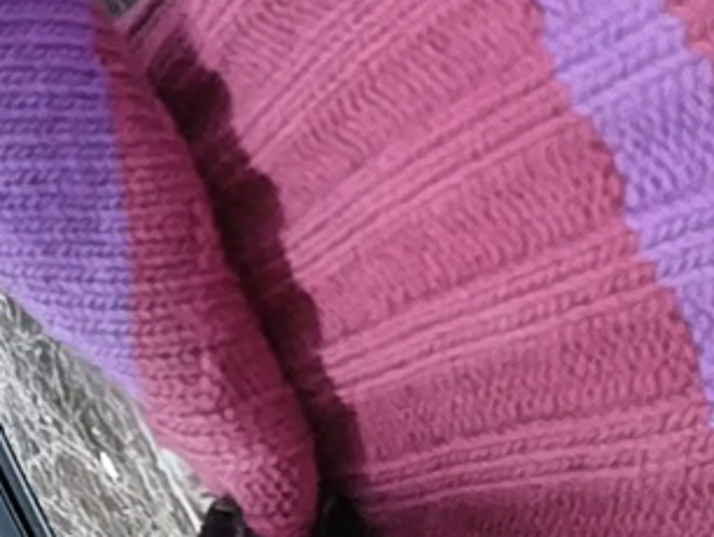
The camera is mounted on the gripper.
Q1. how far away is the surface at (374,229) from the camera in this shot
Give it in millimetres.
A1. 66 mm

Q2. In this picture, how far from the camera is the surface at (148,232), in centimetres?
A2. 6.9 cm

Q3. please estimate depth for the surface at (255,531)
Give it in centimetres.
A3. 7.1 cm

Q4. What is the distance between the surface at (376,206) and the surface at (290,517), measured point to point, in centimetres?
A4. 3.2 cm

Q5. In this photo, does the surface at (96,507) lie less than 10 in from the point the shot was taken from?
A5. yes

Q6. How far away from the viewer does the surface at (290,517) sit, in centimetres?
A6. 7.6 cm

